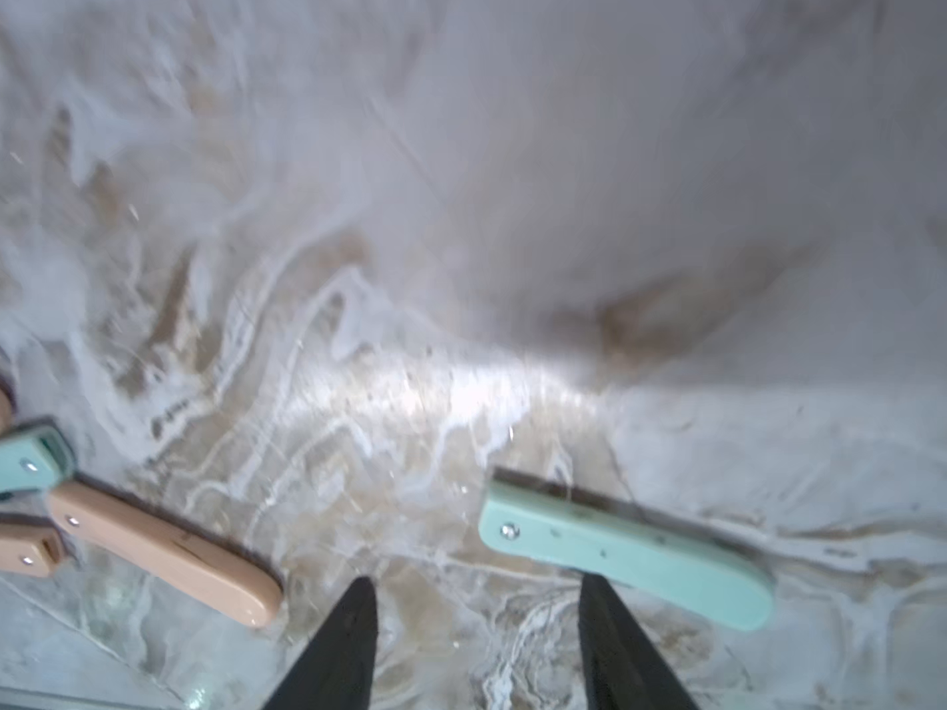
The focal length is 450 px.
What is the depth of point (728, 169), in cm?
11.0
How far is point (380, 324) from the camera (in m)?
0.138
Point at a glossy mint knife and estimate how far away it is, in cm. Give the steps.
Position in the image: (540, 526)
Edges: (484, 504), (771, 605)
Size in the image = sqrt((771 - 484)^2 + (605 - 504)^2) = 304 px
True size ≈ 9.3 cm
Distance from the camera = focal length * true size / size in the image = 450 * 9.3 / 304 = 13.8 cm
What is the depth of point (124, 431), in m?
0.169
